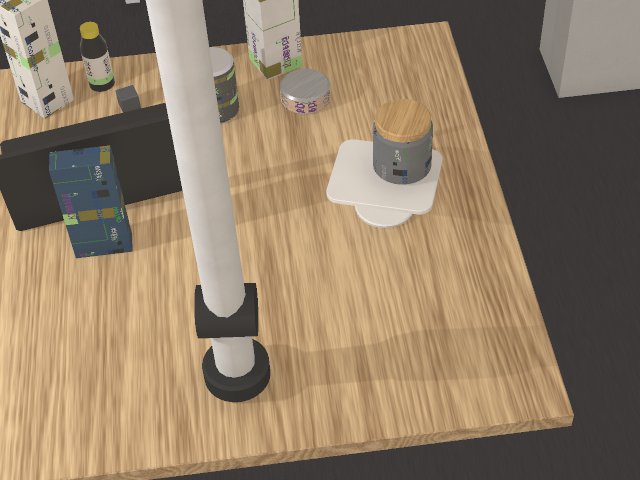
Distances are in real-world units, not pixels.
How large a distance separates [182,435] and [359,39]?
0.857 meters

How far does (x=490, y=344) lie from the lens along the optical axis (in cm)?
158.7

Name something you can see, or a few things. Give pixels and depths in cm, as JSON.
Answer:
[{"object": "bottle", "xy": [96, 58], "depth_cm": 192.4}, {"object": "box", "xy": [91, 201], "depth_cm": 163.8}]

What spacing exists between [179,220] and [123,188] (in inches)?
3.88

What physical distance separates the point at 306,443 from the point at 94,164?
19.07 inches

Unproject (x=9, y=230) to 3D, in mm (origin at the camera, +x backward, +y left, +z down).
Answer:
(-1768, 482, -15)

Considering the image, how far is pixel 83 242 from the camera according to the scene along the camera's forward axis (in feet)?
5.574

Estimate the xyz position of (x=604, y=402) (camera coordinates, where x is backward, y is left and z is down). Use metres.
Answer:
(-2.391, -0.597, 0.341)

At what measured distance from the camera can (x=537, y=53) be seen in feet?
10.341

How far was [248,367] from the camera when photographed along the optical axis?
1.523m

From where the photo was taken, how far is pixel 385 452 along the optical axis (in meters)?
2.332

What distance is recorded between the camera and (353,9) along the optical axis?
10.880ft

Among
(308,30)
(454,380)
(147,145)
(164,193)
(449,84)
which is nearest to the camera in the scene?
(454,380)

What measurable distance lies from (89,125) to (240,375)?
60.0 centimetres

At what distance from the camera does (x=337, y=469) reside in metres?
2.310

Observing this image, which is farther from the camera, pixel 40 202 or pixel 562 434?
pixel 562 434

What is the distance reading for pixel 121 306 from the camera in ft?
5.441

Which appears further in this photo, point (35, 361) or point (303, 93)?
point (303, 93)
